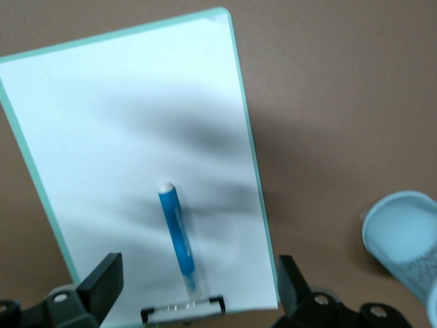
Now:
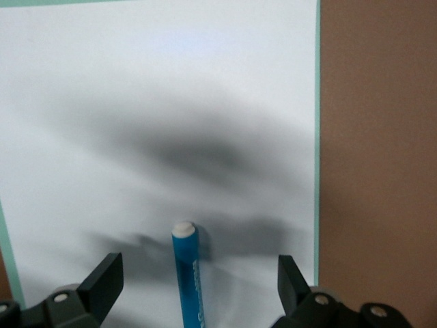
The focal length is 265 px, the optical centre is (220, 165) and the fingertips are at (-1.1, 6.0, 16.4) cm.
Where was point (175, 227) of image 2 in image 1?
[159, 186]
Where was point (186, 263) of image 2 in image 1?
[171, 213]
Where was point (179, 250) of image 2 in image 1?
[164, 203]
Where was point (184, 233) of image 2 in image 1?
[165, 190]
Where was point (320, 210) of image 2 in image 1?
[260, 165]
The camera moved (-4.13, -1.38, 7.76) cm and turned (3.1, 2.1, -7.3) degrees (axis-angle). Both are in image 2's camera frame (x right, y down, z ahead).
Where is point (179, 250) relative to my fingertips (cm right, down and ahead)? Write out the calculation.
In image 1: (164, 203)
Lens distortion: small
Corrected for the turn = (164, 203) rotated by (-3.1, -2.1, 7.3) degrees = (148, 210)
Parallax in y = 210 - 250 = -40 px
Pixels from centre = 210 - 165 = 45 px
Depth = (focal length * move down - pixels from centre * move ahead) / parallax = (265 * (-1.38) - 45 * 7.76) / (-40) = (-365.7 - 349.2) / (-40) = -714.9 / (-40) = 17.9 cm
Right of the camera = (x - centre x) * depth / focal length = (179 - 220) * 17.9 / 265 = -2.8 cm
Down from the camera = (y - centre y) * depth / focal length = (250 - 165) * 17.9 / 265 = 5.7 cm
From the fingertips = (right, down, depth) - fingertips = (-2.8, 5.7, 17.9) - (-1.1, 6.0, 16.4) = (-1.7, -0.3, 1.5) cm
Between the fingers? no
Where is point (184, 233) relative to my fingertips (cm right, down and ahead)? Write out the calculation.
In image 1: (165, 190)
Lens distortion: small
Corrected for the turn = (165, 190) rotated by (-3.1, -2.1, 7.3) degrees = (151, 197)
Parallax in y = 197 - 233 = -36 px
Pixels from centre = 197 - 165 = 32 px
Depth = (focal length * move down - pixels from centre * move ahead) / parallax = (265 * (-1.38) - 32 * 7.76) / (-36) = (-365.7 - 248.32) / (-36) = -614.02 / (-36) = 17.1 cm
Right of the camera = (x - centre x) * depth / focal length = (184 - 220) * 17.1 / 265 = -2.3 cm
Down from the camera = (y - centre y) * depth / focal length = (233 - 165) * 17.1 / 265 = 4.4 cm
From the fingertips = (right, down, depth) - fingertips = (-2.3, 4.4, 17.1) - (-1.1, 6.0, 16.4) = (-1.2, -1.6, 0.7) cm
Between the fingers? maybe
